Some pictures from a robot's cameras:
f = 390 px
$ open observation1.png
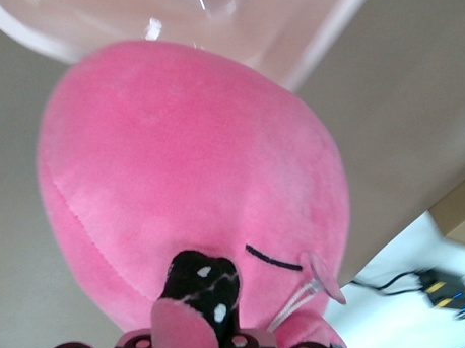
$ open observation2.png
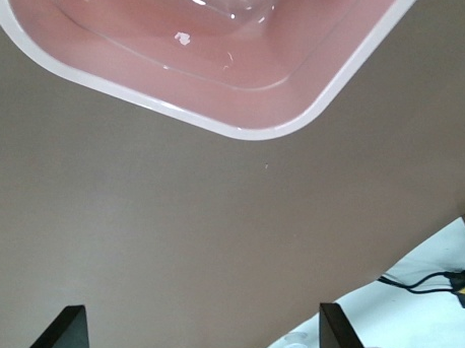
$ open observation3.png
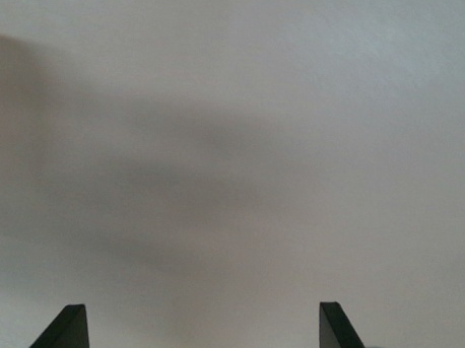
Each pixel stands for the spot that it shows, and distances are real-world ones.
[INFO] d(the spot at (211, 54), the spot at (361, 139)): 19.1 cm
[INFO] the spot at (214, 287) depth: 50.5 cm
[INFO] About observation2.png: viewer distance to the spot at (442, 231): 68.6 cm
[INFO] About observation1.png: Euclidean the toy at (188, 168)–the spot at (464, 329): 115.0 cm
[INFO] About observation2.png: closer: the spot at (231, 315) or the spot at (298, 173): The spot at (298, 173)
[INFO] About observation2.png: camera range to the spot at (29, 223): 61.3 cm
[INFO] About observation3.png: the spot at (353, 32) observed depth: 40.9 cm
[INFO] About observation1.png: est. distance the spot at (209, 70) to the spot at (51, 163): 10.2 cm
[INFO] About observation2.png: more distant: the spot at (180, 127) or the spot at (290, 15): The spot at (180, 127)
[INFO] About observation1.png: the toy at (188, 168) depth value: 20.2 cm
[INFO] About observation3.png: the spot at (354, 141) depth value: 43.5 cm
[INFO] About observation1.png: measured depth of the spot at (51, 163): 20.1 cm
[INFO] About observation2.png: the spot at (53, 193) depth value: 56.4 cm
